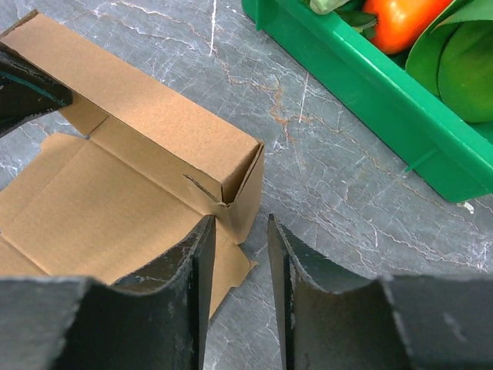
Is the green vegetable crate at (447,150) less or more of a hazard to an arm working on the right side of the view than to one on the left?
more
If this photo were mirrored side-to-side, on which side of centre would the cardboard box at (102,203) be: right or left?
right
